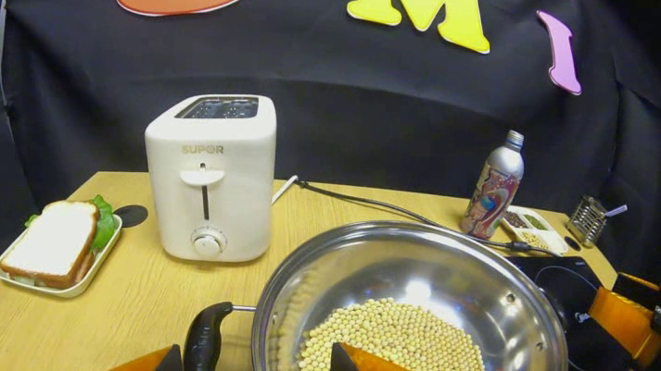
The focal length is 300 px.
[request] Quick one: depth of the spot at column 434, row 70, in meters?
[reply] 0.56 meters
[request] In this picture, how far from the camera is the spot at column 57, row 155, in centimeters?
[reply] 41 centimeters
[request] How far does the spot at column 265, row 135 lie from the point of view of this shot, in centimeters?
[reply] 24 centimeters
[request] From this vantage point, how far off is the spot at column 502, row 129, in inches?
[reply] 25 inches
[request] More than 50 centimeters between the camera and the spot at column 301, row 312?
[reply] no
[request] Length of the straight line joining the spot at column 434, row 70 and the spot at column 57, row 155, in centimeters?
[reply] 80 centimeters
